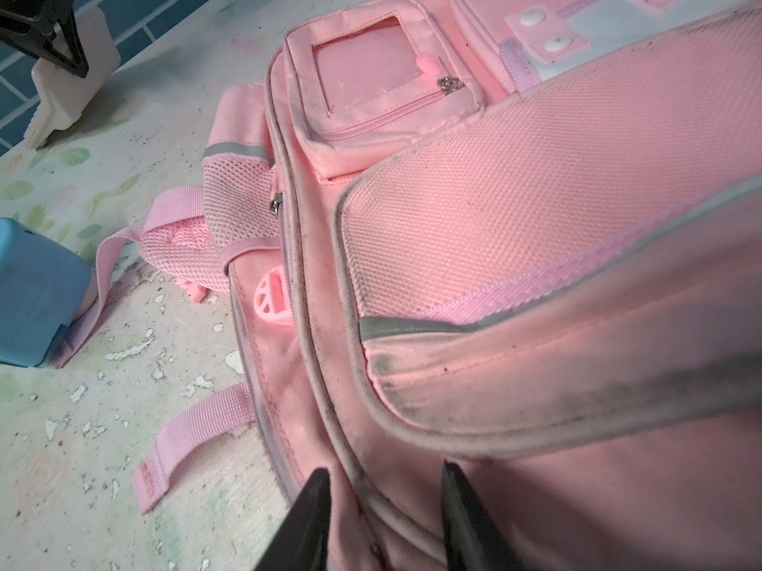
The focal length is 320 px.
So in this shot, is the bag at (551, 296) right or left of the light blue sharpener-like box at (15, 284)? Return JSON.
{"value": "right"}
compared to the light blue sharpener-like box at (15, 284), is the bag at (551, 296) closer to or farther from the camera? Return JSON.
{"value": "closer"}
Gripper should approach the bag at (551, 296). Up or down in the image? Return JSON.
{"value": "up"}
